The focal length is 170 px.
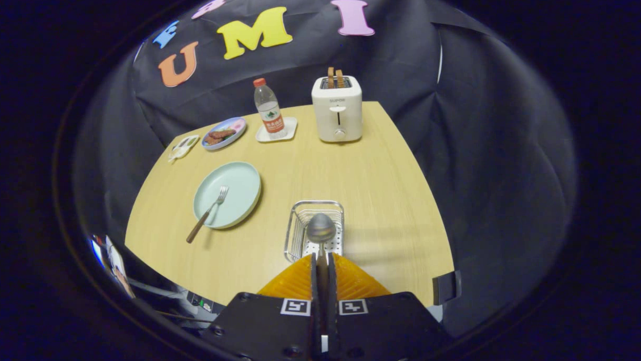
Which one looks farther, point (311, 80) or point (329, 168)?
point (311, 80)

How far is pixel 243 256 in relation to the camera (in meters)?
0.28

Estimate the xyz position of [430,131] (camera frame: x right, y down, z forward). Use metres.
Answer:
(0.611, -0.315, 0.766)

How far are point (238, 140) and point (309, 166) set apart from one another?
13.19 inches

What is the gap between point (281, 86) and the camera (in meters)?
0.68

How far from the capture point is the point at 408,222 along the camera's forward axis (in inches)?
11.33

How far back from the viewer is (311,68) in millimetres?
610

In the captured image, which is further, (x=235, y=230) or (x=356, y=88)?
(x=356, y=88)

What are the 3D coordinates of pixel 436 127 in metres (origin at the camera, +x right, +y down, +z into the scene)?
(0.610, -0.324, 0.698)

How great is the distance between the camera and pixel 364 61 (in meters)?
0.57

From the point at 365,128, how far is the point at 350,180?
238 mm

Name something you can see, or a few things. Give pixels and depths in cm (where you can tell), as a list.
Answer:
- wire cutlery holder (300,211)
- wooden table (384,188): 35.1 cm
- white toaster (337,108): 36.2 cm
- water bottle (268,110)
- small packet (183,148): 59.1 cm
- fork (208,213): 32.8 cm

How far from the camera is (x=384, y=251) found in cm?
25.9

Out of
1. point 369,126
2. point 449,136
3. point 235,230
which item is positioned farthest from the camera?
point 449,136

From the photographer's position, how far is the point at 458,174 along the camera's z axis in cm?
60.0

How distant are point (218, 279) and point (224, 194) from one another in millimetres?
249

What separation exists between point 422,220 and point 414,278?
134 millimetres

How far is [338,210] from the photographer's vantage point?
1.099ft
